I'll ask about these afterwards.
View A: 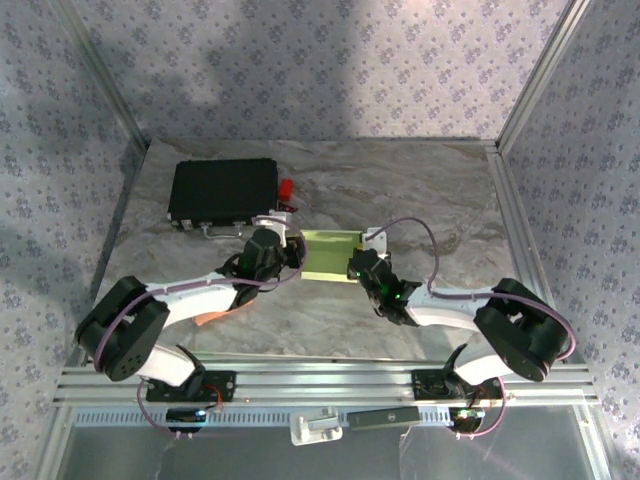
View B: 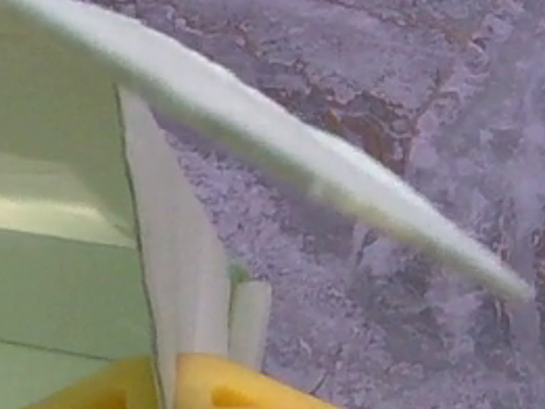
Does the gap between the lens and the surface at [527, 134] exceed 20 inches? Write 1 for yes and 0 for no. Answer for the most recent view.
0
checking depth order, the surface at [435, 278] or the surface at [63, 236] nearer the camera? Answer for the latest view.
surface at [63, 236]
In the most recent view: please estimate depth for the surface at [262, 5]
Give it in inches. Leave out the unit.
9.8
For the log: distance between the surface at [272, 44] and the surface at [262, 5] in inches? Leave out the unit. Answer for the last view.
0.7
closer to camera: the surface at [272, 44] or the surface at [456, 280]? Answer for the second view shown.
surface at [456, 280]
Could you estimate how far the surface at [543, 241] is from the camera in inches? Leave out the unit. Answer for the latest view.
8.2
